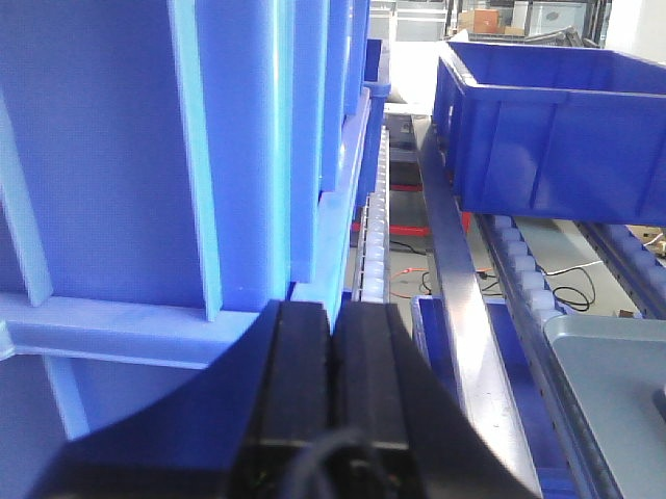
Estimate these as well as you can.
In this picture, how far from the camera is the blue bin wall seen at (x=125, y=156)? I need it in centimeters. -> The depth is 17.1 cm.
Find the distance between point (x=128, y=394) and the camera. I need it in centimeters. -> Roughly 22.6 cm from the viewpoint.
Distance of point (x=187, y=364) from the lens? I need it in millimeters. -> About 204 mm.
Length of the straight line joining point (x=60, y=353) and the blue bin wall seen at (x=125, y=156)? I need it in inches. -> Around 3.3 in.
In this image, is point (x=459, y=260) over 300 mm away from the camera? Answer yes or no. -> Yes.
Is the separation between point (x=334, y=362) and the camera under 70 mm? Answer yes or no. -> No.
